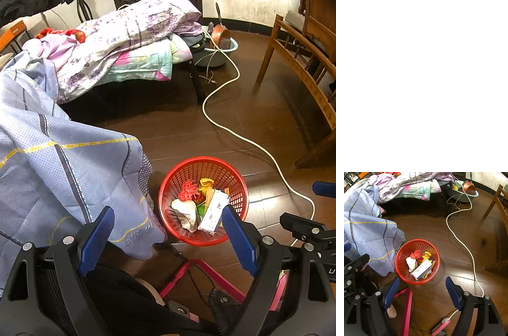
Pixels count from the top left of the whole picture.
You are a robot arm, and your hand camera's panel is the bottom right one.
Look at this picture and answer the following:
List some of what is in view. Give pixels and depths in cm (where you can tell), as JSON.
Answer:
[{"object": "red mesh basket", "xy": [402, 265]}, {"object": "crumpled white cup", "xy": [411, 263], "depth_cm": 39.4}, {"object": "blue quilt", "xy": [363, 230], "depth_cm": 19.6}, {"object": "white cable", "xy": [462, 244]}, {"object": "red netting scrap", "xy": [416, 254], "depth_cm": 41.5}, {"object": "white carton", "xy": [422, 269], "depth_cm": 36.5}]

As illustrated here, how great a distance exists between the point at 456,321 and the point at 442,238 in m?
0.629

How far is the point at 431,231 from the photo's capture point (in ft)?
1.885

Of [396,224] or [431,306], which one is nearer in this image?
[431,306]

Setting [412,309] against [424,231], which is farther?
[424,231]

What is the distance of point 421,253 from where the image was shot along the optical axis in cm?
42.9

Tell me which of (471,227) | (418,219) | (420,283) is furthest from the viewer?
(418,219)

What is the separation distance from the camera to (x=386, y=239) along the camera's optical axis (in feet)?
1.072

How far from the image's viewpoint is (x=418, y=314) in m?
0.429

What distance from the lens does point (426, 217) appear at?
619mm

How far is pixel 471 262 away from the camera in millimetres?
469

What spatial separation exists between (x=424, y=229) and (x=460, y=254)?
32.9 centimetres

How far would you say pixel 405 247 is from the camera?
1.256 ft

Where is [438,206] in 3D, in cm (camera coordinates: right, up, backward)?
(12.4, 46.0, -64.0)

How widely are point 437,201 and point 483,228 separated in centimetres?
51.2

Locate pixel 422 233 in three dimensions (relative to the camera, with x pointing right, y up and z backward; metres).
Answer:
(-0.028, 0.155, -0.580)

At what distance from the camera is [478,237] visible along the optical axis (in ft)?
1.663

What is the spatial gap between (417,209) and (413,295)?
0.733 meters
